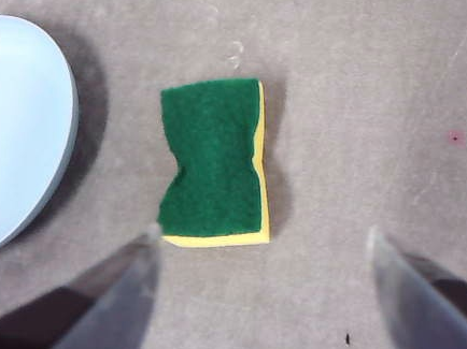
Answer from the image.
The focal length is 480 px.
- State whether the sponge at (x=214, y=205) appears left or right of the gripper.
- left
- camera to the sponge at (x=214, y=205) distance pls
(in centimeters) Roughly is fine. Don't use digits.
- twenty-eight centimetres
